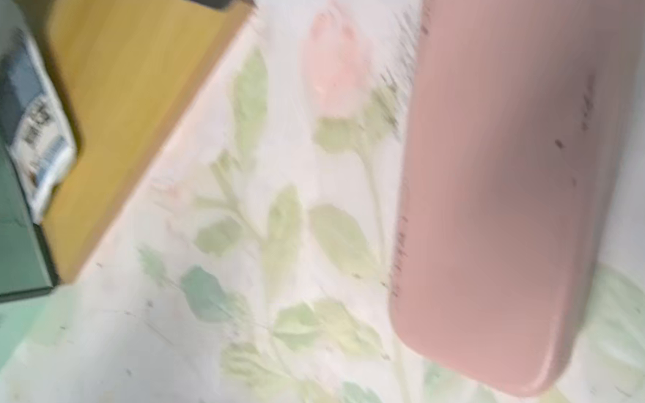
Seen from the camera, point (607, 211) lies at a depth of 14.7 centimetres.
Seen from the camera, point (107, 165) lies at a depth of 38.9 centimetres.
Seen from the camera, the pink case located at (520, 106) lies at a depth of 14.0 centimetres.
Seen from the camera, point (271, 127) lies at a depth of 27.4 centimetres.
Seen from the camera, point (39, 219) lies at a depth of 48.4 centimetres.
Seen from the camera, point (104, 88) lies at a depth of 37.9 centimetres.
